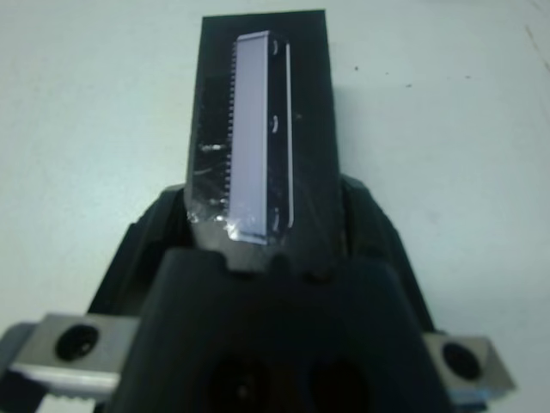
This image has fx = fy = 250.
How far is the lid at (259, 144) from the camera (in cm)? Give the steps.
Real span ≈ 5.4 cm
Endpoints: (190, 148), (335, 140)
Span in pixels = √((335 − 190)² + (148 − 140)²) = 145 px
Depth = focal length × real span / span in pixels = 250 × 5.4 / 145 = 9.3 cm
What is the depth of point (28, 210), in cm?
14.1
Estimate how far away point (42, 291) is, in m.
0.132
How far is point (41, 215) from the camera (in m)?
0.141
